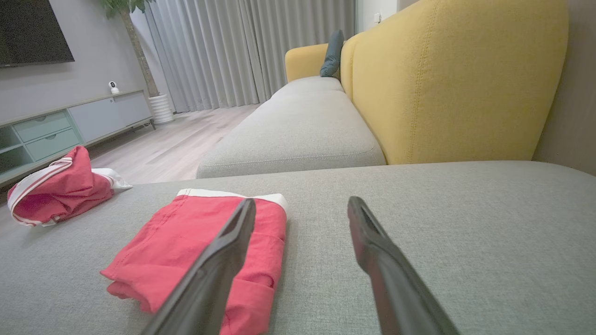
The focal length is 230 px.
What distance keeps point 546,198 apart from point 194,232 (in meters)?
0.442

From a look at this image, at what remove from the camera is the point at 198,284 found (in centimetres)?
6.5

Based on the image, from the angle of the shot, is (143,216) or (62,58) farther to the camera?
(62,58)

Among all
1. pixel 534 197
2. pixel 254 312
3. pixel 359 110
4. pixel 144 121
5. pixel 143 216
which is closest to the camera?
pixel 254 312

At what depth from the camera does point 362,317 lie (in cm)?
17.8

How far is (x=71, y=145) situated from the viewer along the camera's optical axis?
77.54 inches

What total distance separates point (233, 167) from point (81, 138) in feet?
7.548

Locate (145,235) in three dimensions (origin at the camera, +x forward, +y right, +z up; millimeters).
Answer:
(240, -164, -73)

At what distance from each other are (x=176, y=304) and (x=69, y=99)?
3293mm

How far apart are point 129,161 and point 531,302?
2.397 metres

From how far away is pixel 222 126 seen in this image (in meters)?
2.691

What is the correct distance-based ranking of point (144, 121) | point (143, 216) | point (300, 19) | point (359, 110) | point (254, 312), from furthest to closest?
point (300, 19) > point (144, 121) > point (359, 110) > point (143, 216) > point (254, 312)

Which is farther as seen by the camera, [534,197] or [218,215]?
[534,197]

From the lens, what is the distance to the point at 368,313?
18.1 centimetres

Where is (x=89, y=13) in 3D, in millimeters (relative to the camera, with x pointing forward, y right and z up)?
(2572, -2334, 1733)

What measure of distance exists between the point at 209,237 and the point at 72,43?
3.403 metres

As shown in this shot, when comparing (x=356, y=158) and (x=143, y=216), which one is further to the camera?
(x=356, y=158)

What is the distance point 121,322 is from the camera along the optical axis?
20.0 centimetres

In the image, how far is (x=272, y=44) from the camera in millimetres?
3538

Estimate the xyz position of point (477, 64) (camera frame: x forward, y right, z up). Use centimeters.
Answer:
(44.6, 34.5, 19.8)

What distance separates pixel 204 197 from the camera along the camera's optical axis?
295 mm

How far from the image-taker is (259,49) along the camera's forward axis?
3.575m

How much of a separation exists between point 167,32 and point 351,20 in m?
2.726
